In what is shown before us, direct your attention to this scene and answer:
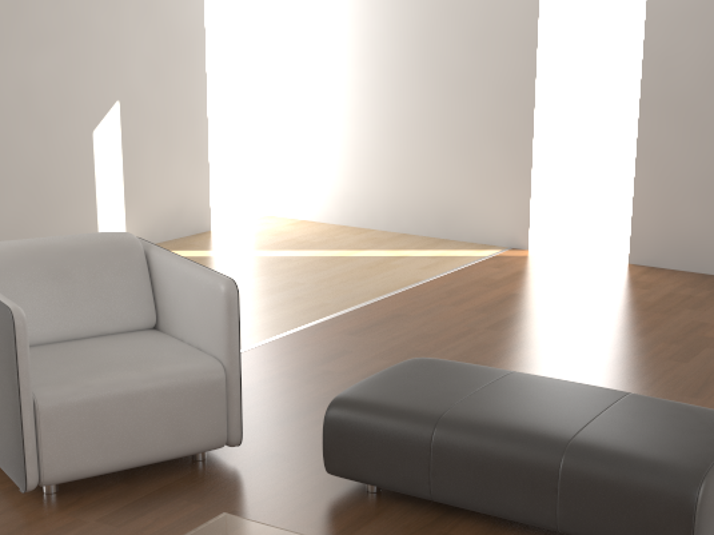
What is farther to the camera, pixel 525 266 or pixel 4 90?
pixel 525 266

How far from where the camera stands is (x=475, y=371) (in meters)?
4.11

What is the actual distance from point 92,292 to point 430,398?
4.52 feet

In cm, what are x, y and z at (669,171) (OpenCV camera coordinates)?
(192, -59, 720)

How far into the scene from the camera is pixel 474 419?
365 cm

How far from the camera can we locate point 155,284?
4550 mm

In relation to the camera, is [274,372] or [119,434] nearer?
[119,434]

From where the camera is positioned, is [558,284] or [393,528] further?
[558,284]

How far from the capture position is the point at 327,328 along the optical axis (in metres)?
5.91

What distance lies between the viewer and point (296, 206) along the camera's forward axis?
880 centimetres

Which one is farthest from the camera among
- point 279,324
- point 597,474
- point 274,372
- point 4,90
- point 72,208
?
point 72,208

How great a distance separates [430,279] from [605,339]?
1477 mm

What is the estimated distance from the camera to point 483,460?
11.7 ft

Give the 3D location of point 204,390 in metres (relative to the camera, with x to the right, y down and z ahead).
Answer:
(-0.51, 0.42, 4.07)

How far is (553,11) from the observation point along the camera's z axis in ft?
25.1

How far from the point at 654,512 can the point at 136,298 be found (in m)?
2.15

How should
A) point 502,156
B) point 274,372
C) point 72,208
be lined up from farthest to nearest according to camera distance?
point 502,156, point 72,208, point 274,372

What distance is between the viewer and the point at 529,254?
7.70 meters

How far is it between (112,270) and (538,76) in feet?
12.9

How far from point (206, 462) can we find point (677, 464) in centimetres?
171

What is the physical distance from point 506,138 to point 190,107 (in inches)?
82.7

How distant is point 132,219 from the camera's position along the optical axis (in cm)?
770

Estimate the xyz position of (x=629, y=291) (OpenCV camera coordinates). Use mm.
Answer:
(1567, 136, 6716)
